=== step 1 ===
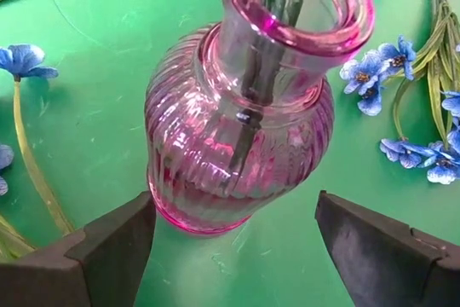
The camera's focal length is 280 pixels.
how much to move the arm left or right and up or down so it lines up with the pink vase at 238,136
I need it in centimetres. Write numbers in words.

Left zero centimetres; up three centimetres

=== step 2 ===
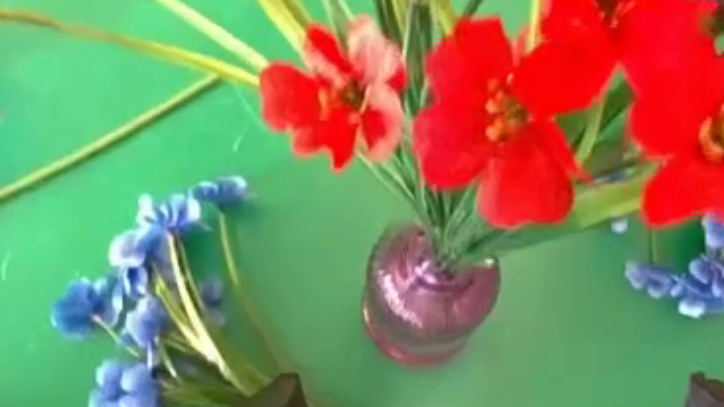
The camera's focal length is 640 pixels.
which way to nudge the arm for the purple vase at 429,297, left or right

Left

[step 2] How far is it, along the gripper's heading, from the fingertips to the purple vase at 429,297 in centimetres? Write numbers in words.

Fifteen centimetres

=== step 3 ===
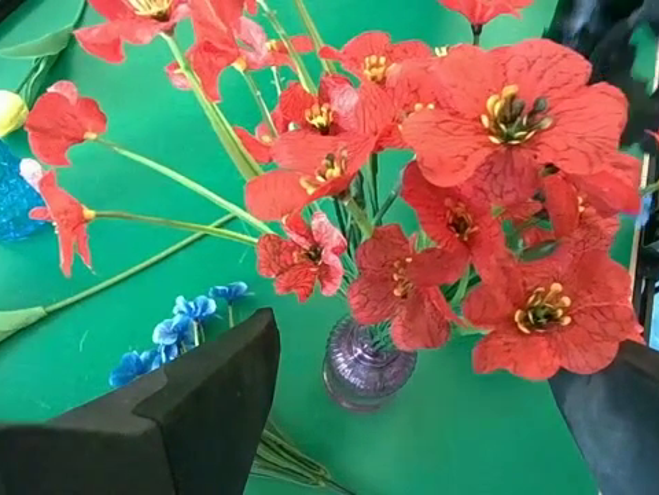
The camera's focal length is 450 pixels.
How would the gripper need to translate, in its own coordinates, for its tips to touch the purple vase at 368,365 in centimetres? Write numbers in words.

Left one centimetre; down ten centimetres; forward thirteen centimetres

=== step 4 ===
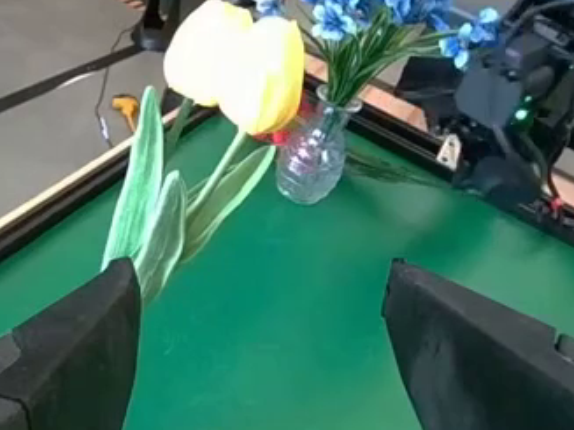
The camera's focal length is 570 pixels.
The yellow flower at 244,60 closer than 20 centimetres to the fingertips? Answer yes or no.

Yes

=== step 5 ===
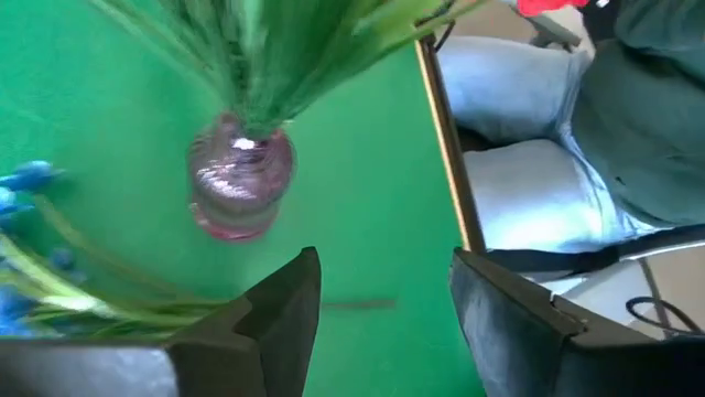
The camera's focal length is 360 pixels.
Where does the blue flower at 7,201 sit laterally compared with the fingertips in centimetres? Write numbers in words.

Left nineteen centimetres

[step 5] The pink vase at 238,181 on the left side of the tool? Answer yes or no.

Yes

